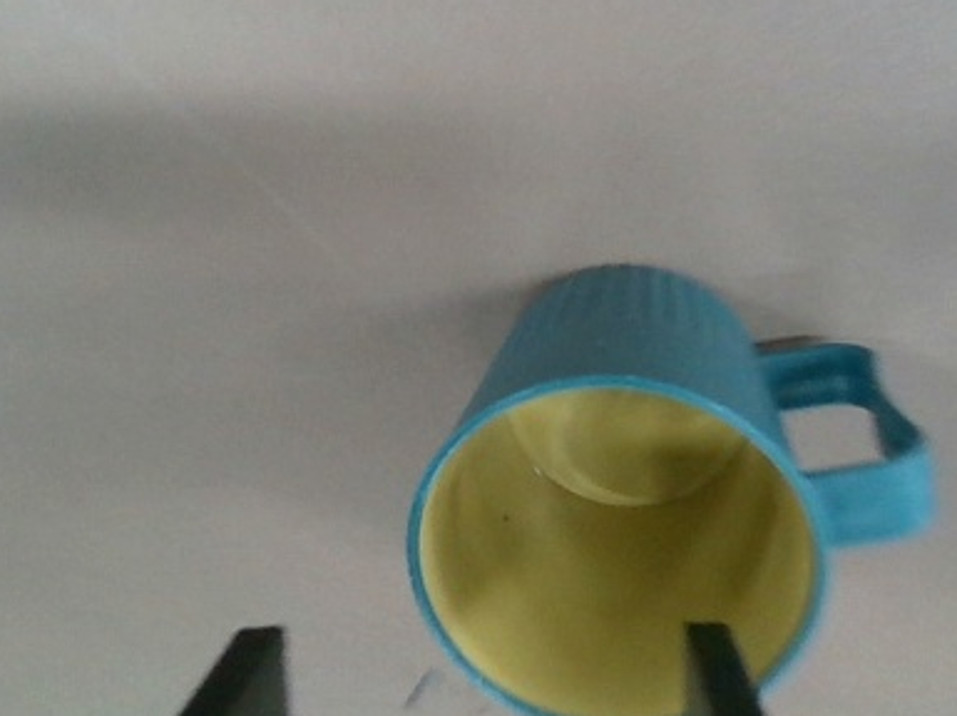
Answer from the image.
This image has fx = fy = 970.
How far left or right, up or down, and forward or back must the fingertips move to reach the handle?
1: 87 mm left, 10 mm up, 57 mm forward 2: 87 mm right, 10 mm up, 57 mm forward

2

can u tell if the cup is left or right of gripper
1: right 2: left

1

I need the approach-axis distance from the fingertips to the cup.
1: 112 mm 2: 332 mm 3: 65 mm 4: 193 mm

1

